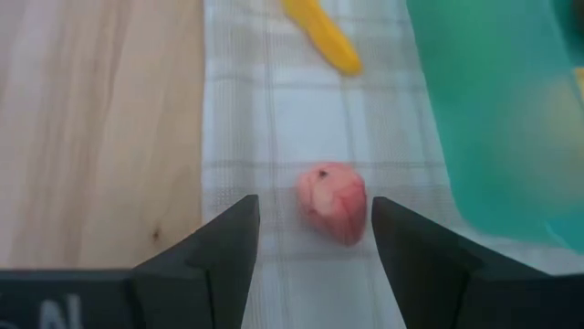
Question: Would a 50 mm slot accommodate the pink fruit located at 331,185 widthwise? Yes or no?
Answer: yes

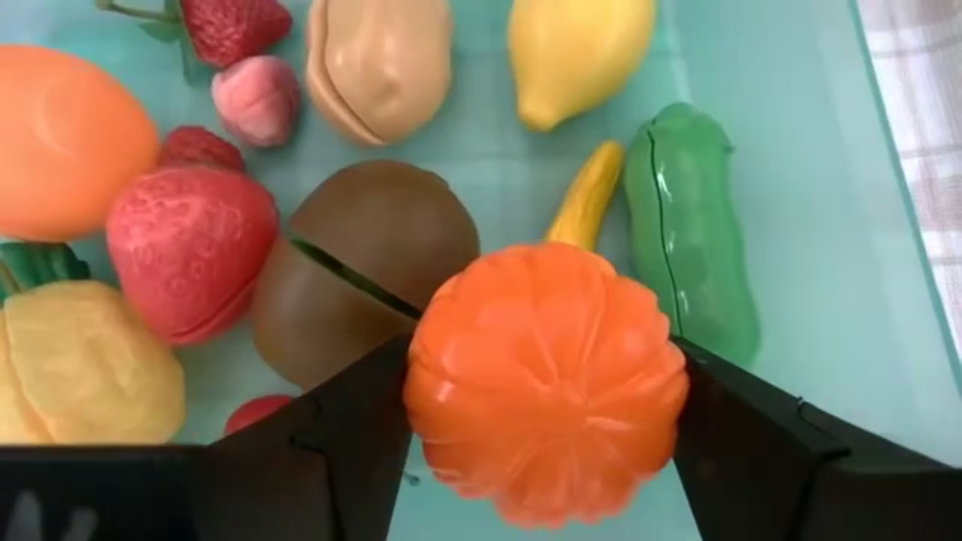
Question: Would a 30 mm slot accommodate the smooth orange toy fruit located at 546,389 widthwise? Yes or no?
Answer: no

